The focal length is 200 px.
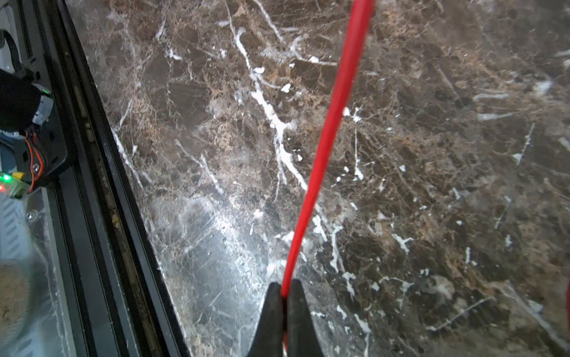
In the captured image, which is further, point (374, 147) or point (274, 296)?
point (374, 147)

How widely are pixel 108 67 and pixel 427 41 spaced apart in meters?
0.379

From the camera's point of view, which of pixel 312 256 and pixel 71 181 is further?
pixel 71 181

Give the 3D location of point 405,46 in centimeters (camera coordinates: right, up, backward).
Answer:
(11.3, 11.5, -18.7)

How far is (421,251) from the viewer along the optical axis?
14.7 cm

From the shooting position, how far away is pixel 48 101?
0.833 ft

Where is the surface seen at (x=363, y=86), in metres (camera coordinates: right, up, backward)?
(0.073, 0.080, -0.186)

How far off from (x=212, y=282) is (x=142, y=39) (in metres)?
0.303

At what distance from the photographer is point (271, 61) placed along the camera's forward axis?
8.47 inches

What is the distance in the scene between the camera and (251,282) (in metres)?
0.167

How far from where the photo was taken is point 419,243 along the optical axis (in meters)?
0.149

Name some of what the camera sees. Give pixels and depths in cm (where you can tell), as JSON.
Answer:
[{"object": "black rail", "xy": [100, 185], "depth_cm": 22.9}, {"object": "thin red cable", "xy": [328, 138]}]

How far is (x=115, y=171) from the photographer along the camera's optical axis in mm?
229

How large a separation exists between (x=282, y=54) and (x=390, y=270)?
0.213 m

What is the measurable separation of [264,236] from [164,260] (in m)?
0.099

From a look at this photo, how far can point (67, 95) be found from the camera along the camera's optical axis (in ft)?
0.891

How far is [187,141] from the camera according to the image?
0.214 metres

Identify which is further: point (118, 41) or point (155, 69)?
point (118, 41)
